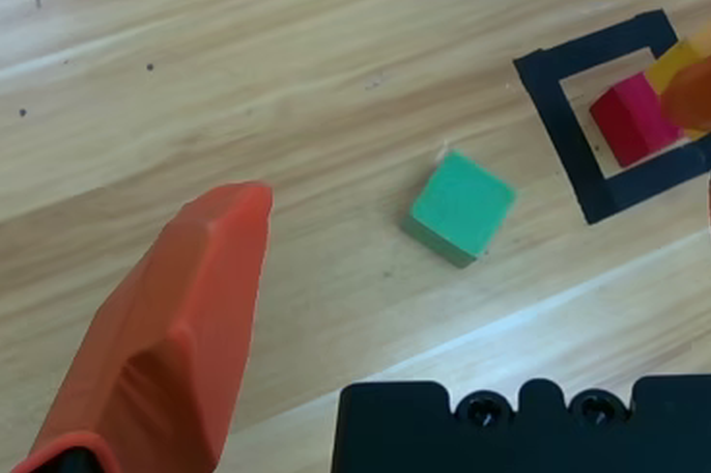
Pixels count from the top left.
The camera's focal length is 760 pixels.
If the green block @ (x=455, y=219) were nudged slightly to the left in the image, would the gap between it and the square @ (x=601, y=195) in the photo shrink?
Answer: no
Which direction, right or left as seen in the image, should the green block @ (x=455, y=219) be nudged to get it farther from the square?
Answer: left
